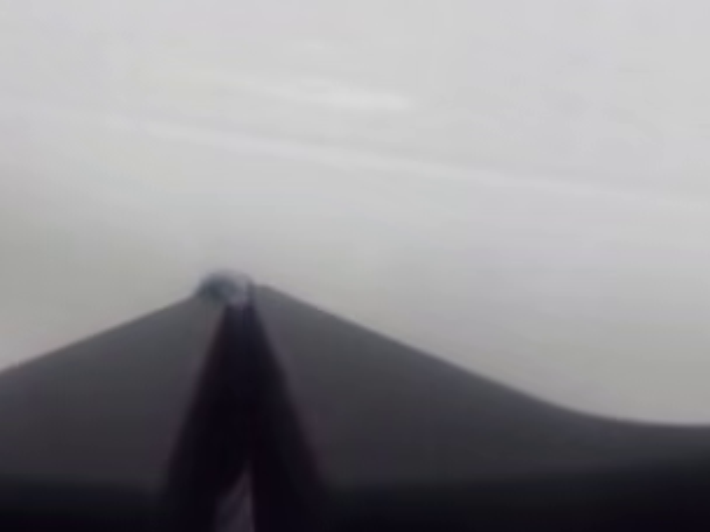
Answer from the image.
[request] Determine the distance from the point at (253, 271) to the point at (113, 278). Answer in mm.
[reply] ~126 millimetres
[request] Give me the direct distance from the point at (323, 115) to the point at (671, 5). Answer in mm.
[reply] ~257 millimetres
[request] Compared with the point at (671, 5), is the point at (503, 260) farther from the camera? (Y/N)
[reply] Y
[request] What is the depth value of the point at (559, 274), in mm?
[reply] ~595 millimetres
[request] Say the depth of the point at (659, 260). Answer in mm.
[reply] ~578 millimetres
